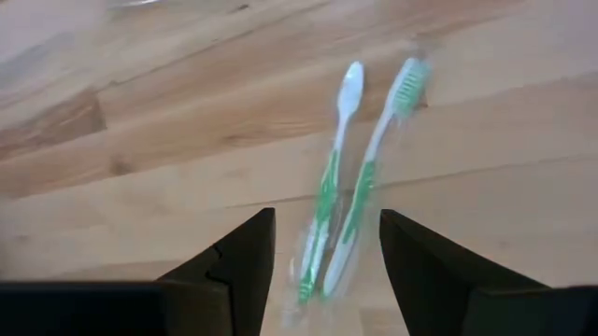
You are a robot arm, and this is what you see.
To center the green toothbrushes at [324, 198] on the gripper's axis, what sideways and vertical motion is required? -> The gripper should go 0.3 in right and 1.7 in down.
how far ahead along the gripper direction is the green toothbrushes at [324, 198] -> Roughly 4.0 in ahead of the tips.
